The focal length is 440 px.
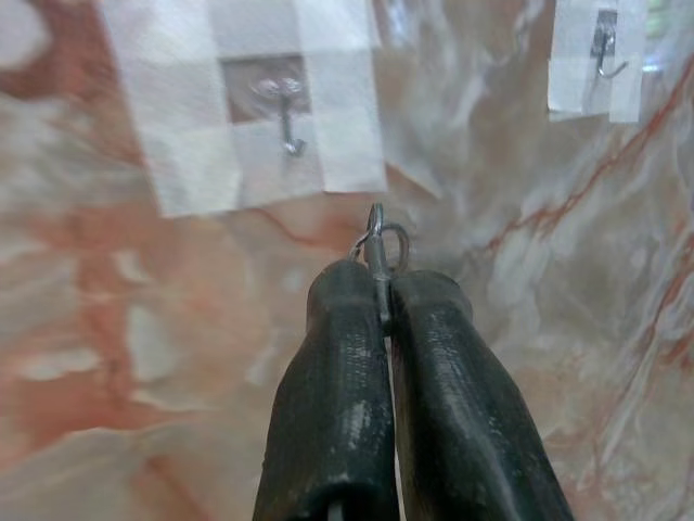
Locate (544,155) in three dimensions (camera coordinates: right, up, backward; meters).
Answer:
(0.119, 0.065, -0.270)

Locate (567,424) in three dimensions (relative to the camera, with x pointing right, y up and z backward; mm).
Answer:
(191, -145, -388)

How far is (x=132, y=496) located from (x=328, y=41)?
0.218 metres

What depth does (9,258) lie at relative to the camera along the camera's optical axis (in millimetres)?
151

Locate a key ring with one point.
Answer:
(380,238)

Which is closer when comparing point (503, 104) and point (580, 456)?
point (503, 104)

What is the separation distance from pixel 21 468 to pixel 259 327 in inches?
4.16

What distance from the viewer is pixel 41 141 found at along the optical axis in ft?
0.479

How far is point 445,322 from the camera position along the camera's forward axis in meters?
0.071

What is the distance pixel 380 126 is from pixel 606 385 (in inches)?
13.68

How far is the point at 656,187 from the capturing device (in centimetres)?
34.7

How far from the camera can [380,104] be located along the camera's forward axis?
20.3 centimetres

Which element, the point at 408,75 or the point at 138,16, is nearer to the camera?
the point at 138,16

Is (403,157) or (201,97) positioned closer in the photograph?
(201,97)

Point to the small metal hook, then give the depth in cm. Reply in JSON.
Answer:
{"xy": [286, 121], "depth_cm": 18.4}

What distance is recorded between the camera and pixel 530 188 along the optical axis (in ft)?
0.896

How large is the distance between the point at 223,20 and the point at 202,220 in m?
0.076

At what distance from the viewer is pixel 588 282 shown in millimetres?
337

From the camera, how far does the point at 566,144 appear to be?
27.8 centimetres
